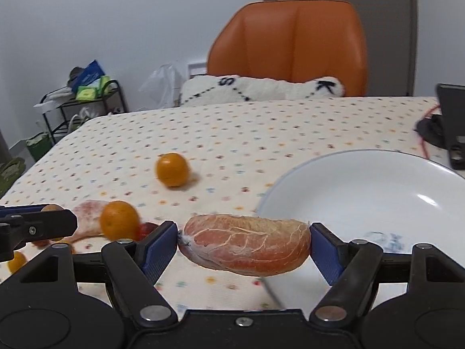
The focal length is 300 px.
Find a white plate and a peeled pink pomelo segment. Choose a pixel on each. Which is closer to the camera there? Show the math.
White plate: pixel (396, 201), depth ≈ 25.3 cm
Peeled pink pomelo segment: pixel (249, 246), depth ≈ 12.1 cm
Depths: 12.1 < 25.3
Answer: peeled pink pomelo segment
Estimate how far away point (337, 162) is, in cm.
28.0
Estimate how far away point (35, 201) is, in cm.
34.5
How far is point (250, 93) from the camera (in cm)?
76.4
